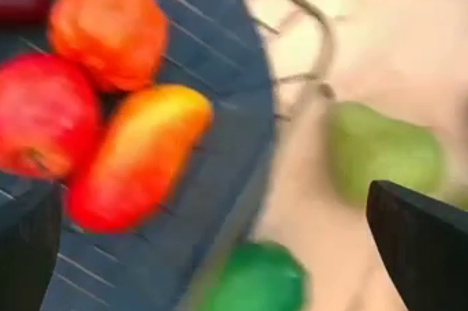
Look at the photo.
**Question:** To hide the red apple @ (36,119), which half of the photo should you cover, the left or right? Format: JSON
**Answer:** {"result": "left"}

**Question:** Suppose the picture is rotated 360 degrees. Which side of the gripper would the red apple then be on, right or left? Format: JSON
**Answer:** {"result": "left"}

